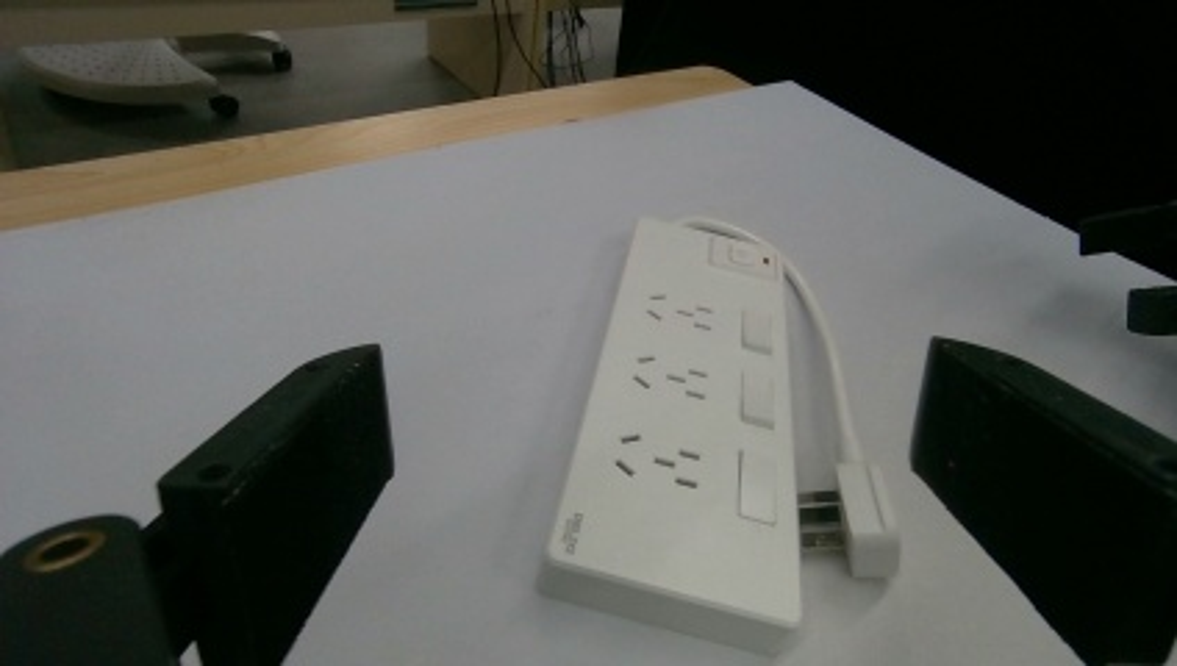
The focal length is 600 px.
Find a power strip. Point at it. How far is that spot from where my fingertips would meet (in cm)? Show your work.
Where the fingertips would meet: at (640, 373), depth ≈ 11.4 cm
Power strip: at (675, 542), depth ≈ 20.3 cm
Ahead = object depth - fingertip depth = 20.3 - 11.4 = 8.9 cm
Right of the fingertips ≈ 2.0 cm
Down from the fingertips ≈ 6.3 cm
Straight-line distance = √(ahead² + right² + down²) = √(8.9² + 2.0² + 6.3²) = 11.1 cm
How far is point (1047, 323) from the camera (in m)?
0.373
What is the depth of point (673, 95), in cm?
58.3
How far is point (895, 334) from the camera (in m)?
0.342
